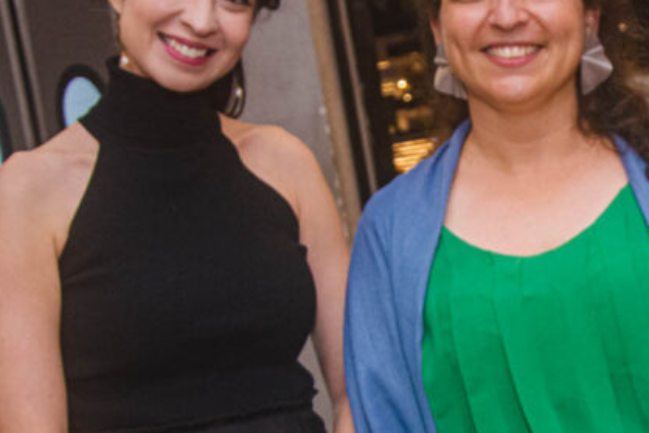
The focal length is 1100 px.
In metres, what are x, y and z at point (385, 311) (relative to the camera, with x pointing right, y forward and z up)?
(0.08, 1.41, -0.12)

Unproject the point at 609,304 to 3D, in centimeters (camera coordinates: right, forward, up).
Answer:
(35, 131, -11)

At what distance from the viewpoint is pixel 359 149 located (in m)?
4.98

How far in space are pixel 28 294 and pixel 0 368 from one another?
0.10 m

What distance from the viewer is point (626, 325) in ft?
4.28

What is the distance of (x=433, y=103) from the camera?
1.63m

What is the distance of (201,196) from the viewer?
1.62 meters

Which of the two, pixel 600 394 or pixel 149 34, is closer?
pixel 600 394

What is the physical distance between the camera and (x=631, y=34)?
1.52 metres

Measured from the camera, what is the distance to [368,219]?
4.88 ft

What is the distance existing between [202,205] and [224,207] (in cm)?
3

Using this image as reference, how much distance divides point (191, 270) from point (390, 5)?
3556mm

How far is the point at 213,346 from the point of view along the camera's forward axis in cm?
156

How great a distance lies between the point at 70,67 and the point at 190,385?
2931 mm

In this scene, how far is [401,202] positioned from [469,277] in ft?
0.50

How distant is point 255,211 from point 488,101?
1.32ft

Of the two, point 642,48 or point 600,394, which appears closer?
point 600,394

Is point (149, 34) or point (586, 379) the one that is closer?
point (586, 379)

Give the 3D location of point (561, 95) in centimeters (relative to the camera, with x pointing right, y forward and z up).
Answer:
(32, 146, 17)

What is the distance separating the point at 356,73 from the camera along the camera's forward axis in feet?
16.3

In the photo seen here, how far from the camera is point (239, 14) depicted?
5.38 ft
